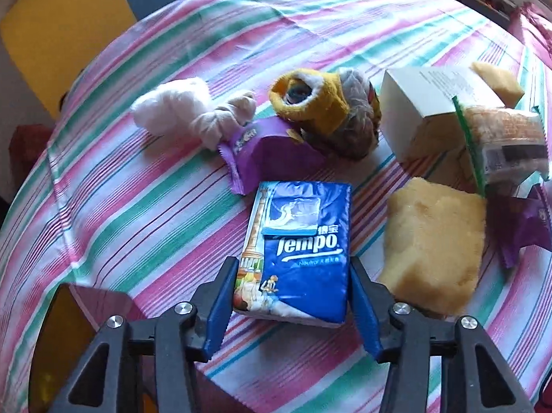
In a mirror-image copy of this picture, where would the yellow sponge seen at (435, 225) be relative to the blue tissue pack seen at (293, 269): left or right?
Answer:
left
The yellow sponge would end up on which side, right or left, if the picture were turned through 180°?
Answer:
left
